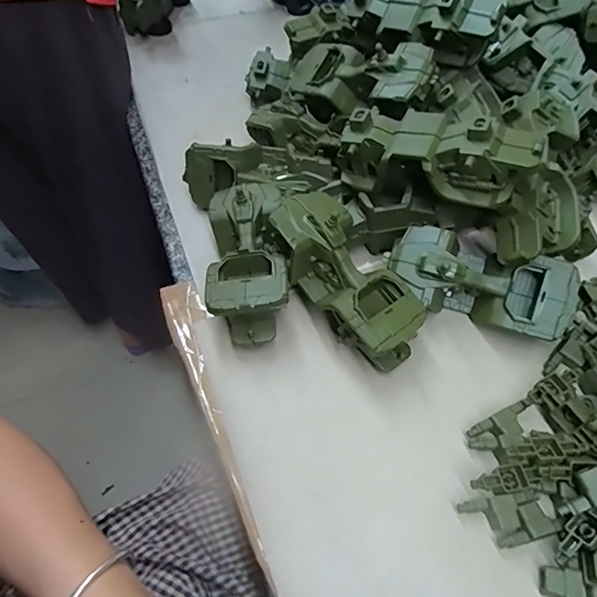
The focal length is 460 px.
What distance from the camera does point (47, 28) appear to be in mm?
566

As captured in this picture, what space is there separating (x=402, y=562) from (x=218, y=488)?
0.25 m

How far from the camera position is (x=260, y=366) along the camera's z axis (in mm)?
457

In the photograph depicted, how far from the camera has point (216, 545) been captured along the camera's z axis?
0.51 metres

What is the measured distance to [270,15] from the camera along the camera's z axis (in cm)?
90.3

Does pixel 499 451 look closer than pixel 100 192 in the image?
Yes

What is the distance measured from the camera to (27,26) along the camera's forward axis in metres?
0.56

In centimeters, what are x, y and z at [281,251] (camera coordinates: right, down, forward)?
(-1.7, -4.7, 46.0)

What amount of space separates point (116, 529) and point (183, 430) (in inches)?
26.41

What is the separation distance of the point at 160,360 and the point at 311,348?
2.962ft

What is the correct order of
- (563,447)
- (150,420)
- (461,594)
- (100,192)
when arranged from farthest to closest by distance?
(150,420)
(100,192)
(563,447)
(461,594)

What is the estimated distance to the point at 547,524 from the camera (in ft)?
1.20

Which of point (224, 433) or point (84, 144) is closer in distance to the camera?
point (224, 433)

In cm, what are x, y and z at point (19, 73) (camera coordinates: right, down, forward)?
(-38.9, -31.5, 64.3)

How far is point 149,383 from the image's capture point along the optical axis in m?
1.23

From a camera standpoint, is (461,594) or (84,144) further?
(84,144)

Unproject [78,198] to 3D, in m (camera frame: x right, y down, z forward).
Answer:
(-0.447, -0.203, 0.937)

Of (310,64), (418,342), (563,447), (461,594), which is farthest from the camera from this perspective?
(310,64)

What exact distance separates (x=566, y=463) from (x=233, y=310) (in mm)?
307

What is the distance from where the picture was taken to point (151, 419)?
1.18 meters

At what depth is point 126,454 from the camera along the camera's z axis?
114.7cm

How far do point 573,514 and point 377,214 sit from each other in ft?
1.03

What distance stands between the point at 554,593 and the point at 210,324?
1.198 feet
